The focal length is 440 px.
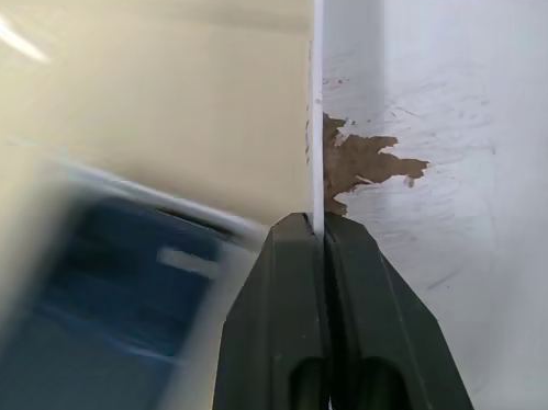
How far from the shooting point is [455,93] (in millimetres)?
123

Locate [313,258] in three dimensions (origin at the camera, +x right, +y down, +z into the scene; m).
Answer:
(0.007, 0.009, 0.074)

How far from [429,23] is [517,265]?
7.4cm

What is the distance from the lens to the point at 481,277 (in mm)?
118

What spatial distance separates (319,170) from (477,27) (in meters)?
0.075

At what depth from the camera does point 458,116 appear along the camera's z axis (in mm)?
123

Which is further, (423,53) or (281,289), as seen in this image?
(423,53)

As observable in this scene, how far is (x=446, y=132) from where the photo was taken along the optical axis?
0.397ft

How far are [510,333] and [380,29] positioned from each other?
0.091 meters

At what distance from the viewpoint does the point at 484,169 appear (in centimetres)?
12.3

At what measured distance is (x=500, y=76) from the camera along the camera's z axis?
131mm

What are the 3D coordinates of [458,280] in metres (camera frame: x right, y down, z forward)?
(0.051, 0.021, 0.118)

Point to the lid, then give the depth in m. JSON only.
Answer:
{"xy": [477, 156], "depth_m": 0.122}

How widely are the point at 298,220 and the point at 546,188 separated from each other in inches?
3.24

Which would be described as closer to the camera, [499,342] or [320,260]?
[320,260]

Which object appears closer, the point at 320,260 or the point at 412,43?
the point at 320,260

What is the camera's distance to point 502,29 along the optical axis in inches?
5.35

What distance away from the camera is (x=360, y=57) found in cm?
12.1
